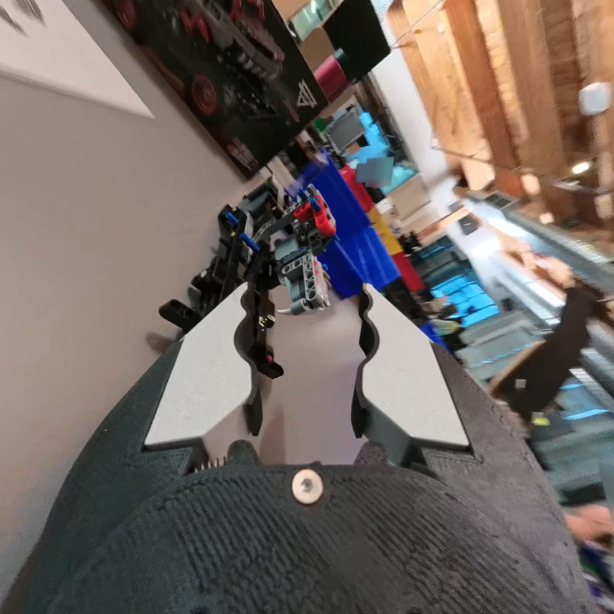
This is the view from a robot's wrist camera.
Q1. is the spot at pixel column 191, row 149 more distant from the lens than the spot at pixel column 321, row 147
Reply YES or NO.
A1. NO

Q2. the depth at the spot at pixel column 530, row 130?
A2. 3623 millimetres, roughly.

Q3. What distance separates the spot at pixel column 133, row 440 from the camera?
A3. I'd say 61 millimetres.

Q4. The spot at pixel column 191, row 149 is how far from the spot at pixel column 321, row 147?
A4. About 2922 millimetres, straight-line.

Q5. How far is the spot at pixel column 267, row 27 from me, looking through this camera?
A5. It's 276 millimetres away.

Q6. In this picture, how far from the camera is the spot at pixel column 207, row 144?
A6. Somewhere near 312 millimetres.

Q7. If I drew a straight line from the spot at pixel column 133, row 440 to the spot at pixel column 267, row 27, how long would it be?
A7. Somewhere around 395 millimetres.

